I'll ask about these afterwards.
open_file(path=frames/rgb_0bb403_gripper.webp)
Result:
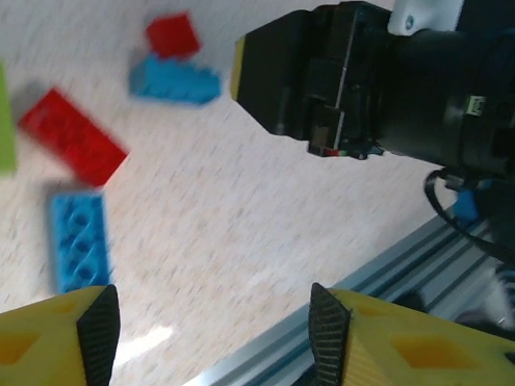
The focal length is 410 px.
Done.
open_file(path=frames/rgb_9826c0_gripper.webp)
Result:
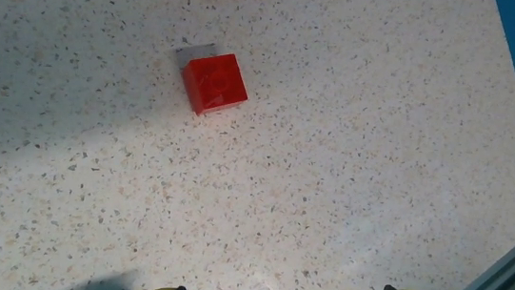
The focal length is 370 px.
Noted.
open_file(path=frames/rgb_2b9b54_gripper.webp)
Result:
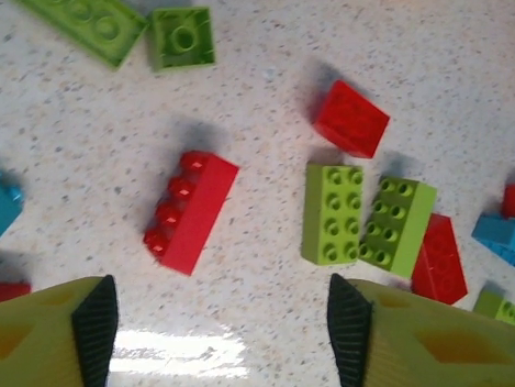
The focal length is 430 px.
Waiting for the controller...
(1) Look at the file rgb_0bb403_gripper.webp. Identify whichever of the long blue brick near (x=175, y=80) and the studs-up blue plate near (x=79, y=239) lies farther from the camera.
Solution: The long blue brick, it's more distant.
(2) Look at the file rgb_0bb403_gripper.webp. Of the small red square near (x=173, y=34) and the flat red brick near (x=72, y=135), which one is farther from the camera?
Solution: the small red square
